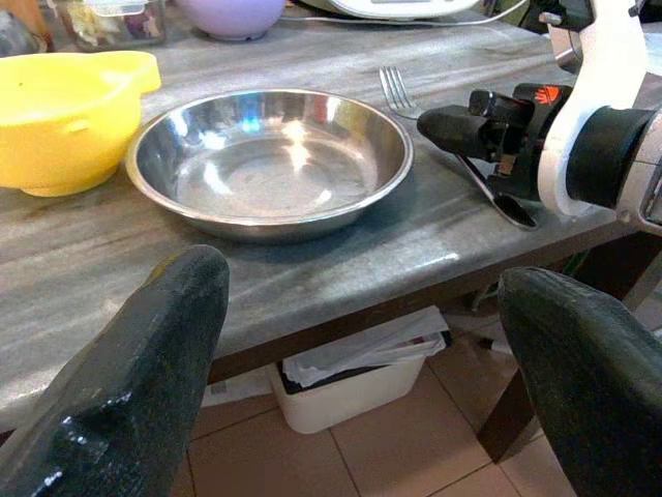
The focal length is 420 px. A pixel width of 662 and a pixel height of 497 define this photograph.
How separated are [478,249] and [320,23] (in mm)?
453

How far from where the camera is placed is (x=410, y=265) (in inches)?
8.63

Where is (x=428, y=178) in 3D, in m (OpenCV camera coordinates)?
(0.063, -0.045, 0.279)

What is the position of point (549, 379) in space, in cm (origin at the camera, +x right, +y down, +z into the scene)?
(4.1, 2.5, 7.9)

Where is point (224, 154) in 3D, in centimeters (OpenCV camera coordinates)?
(-7.2, -6.0, 27.6)

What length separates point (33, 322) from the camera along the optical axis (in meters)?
0.180

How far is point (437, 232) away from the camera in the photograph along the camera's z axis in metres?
0.239

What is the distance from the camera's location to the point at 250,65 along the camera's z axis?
16.84 inches

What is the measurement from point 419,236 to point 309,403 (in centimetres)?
57.0

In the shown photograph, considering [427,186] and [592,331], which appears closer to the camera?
[592,331]

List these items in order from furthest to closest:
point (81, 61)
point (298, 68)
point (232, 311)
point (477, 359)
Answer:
point (477, 359)
point (298, 68)
point (81, 61)
point (232, 311)

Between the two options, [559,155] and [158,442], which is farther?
[559,155]

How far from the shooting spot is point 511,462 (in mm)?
829

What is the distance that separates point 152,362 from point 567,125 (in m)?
0.203

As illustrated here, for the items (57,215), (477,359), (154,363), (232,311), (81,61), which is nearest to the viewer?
(154,363)

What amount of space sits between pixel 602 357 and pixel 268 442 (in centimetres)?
87.2

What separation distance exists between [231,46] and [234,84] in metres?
0.116

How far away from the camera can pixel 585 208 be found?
22.8 cm

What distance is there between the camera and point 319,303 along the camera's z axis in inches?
7.84

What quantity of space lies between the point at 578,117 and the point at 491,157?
0.053 m

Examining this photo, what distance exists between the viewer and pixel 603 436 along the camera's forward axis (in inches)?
2.54

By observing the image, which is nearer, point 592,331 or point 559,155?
point 592,331

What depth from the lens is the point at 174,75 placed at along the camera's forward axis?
1.312 ft
